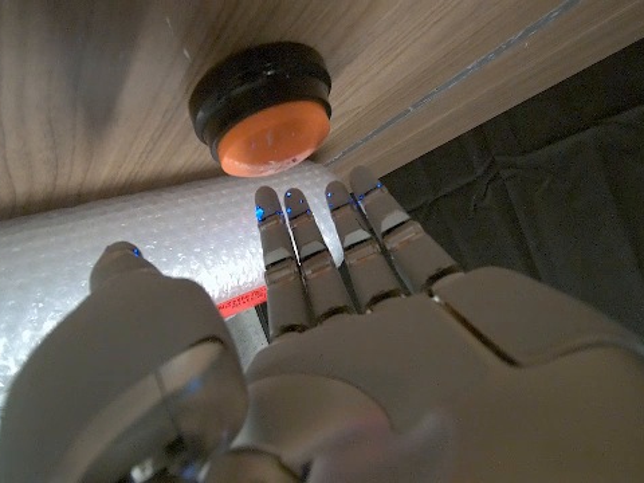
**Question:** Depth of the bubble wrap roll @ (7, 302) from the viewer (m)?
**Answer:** It's 0.160 m away.

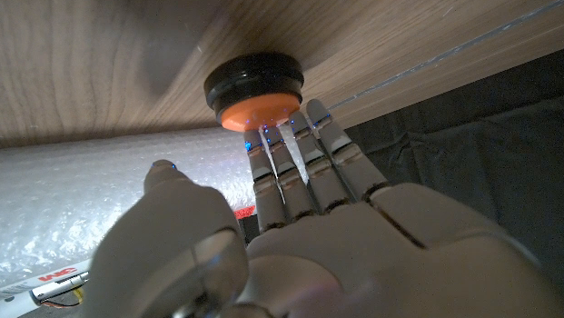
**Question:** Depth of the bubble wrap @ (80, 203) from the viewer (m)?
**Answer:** It's 0.166 m away.

